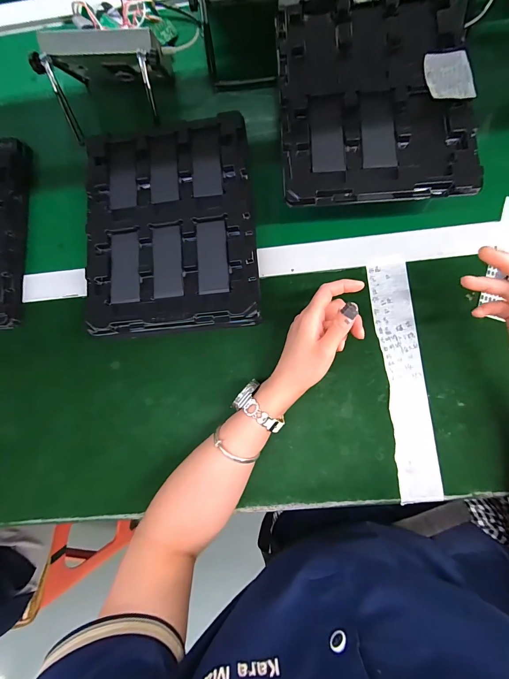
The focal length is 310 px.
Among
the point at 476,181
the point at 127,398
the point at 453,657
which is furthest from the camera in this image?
the point at 127,398

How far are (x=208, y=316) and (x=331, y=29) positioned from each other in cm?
38.2

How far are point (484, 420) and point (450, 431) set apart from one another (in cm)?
4.6

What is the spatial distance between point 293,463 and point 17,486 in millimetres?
372

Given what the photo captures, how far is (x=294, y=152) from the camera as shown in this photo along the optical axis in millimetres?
362

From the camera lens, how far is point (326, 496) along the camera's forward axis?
1.252ft

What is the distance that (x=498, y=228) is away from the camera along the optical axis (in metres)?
0.40

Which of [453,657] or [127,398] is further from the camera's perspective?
[127,398]

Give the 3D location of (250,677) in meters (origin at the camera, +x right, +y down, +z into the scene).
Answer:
(-0.002, 0.216, 0.198)

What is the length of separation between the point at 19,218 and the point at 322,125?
17.16 inches

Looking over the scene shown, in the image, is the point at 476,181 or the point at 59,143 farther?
the point at 59,143

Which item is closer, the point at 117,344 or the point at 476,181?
the point at 476,181

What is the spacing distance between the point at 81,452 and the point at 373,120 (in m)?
0.56

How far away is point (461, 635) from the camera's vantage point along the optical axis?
199mm

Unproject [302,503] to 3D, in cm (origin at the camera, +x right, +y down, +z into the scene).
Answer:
(6.0, 20.3, 38.3)

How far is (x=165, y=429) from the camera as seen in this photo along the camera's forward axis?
411 millimetres

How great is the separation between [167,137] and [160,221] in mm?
120

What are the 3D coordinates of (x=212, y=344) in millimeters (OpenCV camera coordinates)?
(-56, 7, 412)

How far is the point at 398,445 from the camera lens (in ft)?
1.25

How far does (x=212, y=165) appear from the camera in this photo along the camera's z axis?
0.40 metres

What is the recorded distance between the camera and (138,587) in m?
0.27

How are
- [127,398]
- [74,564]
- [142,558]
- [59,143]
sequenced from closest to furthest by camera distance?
[142,558] → [127,398] → [59,143] → [74,564]

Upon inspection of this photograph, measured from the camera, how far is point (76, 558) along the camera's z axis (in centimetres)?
78.9
